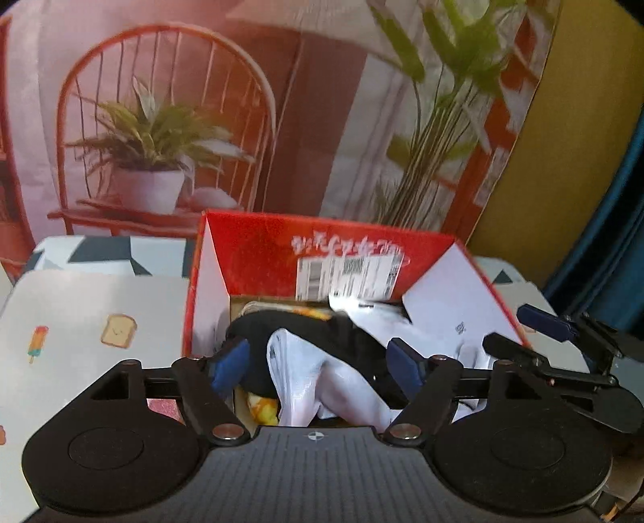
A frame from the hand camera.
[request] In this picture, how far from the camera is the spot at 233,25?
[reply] Estimated at 31.5 cm.
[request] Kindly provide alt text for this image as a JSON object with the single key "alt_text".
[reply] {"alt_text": "Wrist-camera view of a black gripper with blue fingertips before an open red box of black and white items, against a backdrop printed with plants and a chair"}
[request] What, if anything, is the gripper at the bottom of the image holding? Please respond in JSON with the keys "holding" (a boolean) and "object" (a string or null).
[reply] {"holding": false, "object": null}
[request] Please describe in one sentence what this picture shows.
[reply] A black robotic gripper with blue-tipped fingers is positioned in front of an open red box containing black and white fabric-like items, with a backdrop depicting potted plants and a red chair behind it.
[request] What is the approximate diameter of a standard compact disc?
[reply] A standard compact disc is approximately 12 centimetres in diameter.
